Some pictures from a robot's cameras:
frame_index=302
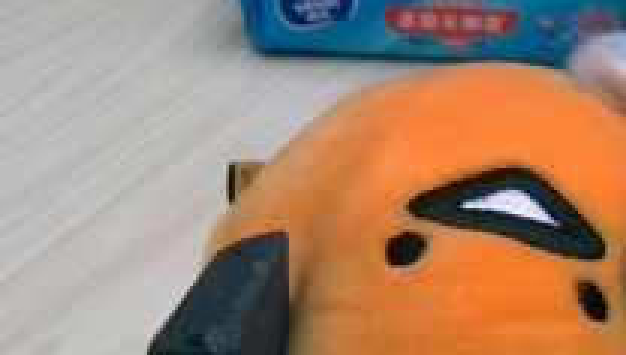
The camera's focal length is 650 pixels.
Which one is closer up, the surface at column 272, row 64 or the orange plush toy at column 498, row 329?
orange plush toy at column 498, row 329
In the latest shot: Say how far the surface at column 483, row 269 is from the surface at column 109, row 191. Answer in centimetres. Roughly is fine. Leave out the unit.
19
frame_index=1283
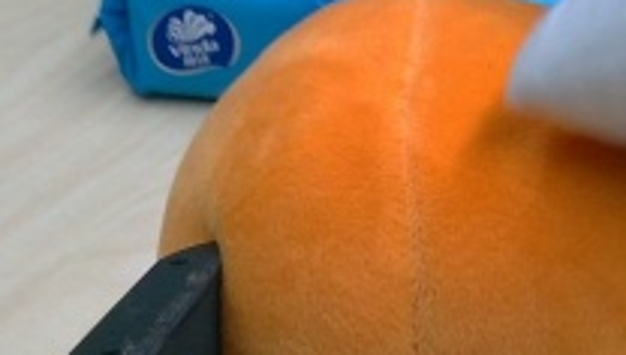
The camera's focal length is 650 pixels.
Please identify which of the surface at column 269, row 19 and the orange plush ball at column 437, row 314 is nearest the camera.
orange plush ball at column 437, row 314
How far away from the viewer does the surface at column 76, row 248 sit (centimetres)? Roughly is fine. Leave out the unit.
23
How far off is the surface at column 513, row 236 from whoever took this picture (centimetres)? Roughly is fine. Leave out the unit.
7
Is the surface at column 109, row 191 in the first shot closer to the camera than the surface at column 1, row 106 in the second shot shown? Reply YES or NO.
YES
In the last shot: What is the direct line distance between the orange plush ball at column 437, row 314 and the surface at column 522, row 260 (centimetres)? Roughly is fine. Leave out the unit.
1
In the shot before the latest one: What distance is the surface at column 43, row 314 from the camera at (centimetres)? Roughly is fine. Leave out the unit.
20
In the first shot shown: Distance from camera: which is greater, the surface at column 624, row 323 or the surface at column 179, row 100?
surface at column 179, row 100
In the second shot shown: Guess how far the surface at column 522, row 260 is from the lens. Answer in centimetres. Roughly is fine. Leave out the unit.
7
